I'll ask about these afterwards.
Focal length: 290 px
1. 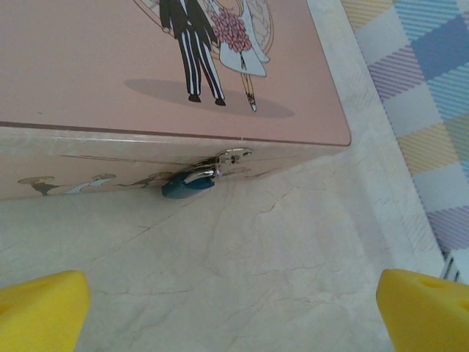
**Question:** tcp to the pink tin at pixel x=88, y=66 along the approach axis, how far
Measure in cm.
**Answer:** 3.5 centimetres

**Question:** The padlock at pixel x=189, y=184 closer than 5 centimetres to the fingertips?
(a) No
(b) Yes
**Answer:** a

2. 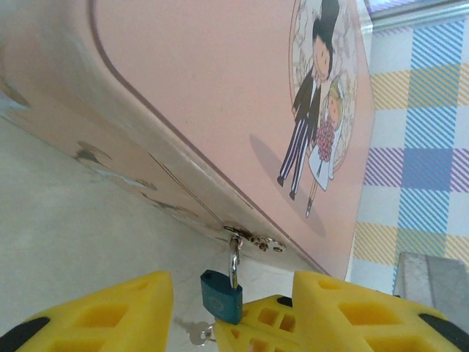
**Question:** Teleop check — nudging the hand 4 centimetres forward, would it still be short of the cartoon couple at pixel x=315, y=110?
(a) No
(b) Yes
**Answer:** b

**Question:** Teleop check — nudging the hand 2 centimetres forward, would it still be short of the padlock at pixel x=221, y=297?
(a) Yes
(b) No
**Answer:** a

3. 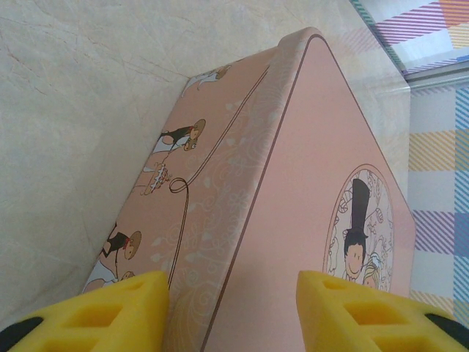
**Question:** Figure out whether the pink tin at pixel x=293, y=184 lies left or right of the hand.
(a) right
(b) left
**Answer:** a

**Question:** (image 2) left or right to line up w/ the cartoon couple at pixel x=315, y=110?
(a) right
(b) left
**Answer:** a

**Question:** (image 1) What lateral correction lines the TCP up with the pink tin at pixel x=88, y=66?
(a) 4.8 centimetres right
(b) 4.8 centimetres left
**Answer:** b

